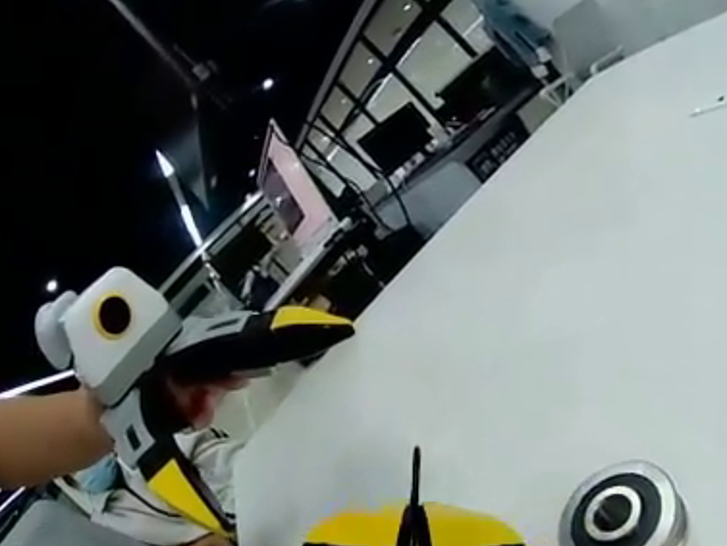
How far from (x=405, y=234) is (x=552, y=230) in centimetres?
217.9

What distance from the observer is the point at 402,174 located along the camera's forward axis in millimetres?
2551

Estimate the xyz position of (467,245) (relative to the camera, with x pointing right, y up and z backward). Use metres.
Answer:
(0.132, 0.036, -0.508)

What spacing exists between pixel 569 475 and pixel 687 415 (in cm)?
5.5

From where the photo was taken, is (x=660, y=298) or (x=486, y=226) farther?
(x=486, y=226)

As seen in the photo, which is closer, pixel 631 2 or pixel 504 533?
pixel 504 533

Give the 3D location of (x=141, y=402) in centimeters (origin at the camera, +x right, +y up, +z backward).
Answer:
(-13.8, -7.5, -21.5)

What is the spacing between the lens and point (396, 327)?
1.526 ft

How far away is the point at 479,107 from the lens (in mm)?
2369

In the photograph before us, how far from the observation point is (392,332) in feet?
1.51

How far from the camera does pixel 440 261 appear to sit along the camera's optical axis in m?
0.54

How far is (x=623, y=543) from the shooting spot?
81 millimetres

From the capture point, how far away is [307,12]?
3259 mm

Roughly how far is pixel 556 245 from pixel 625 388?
18.7 centimetres

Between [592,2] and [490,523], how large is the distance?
240.0 centimetres

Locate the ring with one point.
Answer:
(413,483)

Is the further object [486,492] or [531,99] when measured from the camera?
[531,99]

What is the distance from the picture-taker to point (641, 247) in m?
0.22
